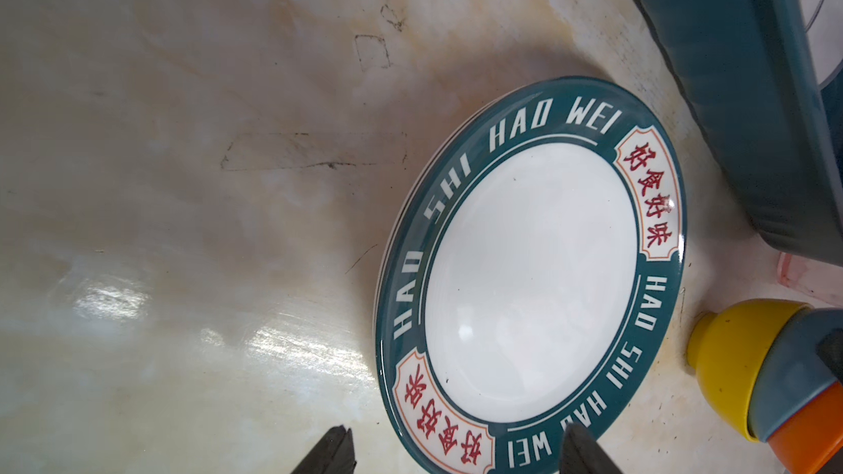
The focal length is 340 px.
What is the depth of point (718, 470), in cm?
41.8
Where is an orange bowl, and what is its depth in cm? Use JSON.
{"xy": [820, 428], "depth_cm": 21.5}
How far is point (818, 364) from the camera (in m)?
0.220
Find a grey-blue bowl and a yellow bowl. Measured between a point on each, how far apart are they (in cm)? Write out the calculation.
Grey-blue bowl: at (796, 375), depth ≈ 22.7 cm
Yellow bowl: at (731, 339), depth ≈ 26.8 cm
Gap across the image ≈ 1.6 cm
Depth gap = 26.8 - 22.7 = 4.1 cm
Straight-line distance = sqrt(gap across the image^2 + depth gap^2) = sqrt(1.6^2 + 4.1^2) = 4.4 cm
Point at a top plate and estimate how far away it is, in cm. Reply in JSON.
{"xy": [530, 275], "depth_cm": 18.7}
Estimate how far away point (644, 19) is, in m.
0.197
